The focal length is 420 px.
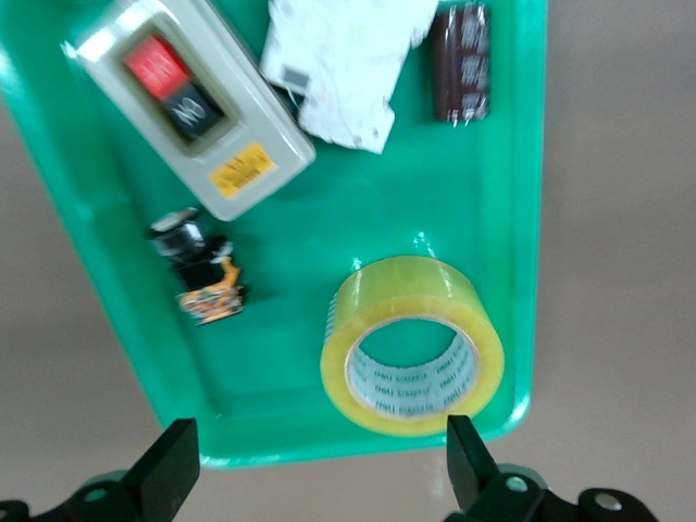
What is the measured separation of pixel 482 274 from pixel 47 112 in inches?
10.34

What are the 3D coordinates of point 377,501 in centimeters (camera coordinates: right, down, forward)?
(2.4, 21.8, 38.5)

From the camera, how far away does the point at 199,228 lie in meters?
0.242

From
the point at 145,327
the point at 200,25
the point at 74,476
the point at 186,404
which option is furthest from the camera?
the point at 74,476

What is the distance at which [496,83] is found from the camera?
0.708 feet

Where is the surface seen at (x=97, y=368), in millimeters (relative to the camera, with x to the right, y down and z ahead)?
(-192, 78, 315)

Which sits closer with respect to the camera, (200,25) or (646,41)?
(200,25)

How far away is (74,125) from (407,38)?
178mm

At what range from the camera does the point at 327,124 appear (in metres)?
0.205

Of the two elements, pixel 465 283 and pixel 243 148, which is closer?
pixel 243 148

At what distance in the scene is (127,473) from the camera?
4.58 inches

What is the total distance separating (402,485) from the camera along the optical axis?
1.231 ft

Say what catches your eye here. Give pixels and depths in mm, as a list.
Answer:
- switch box (186,98): 182 mm
- tape (412,347): 307 mm

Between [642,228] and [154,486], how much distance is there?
0.966 feet

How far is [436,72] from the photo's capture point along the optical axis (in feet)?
0.688

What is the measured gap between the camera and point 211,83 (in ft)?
0.595

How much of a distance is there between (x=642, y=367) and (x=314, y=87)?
1.014 feet

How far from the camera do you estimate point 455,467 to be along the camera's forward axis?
0.137 m
